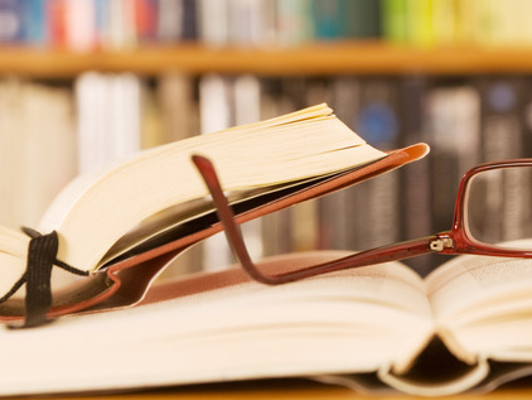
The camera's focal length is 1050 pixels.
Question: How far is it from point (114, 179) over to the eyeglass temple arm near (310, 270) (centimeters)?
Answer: Straight line: 6.8 cm.

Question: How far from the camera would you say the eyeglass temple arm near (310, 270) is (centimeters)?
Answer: Around 33.1 cm.

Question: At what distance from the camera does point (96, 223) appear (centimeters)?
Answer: 32.5 cm, roughly.

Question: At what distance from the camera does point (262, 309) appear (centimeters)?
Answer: The camera is 30.2 cm from point (262, 309).

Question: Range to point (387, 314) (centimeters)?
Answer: The camera is 30.0 cm from point (387, 314).

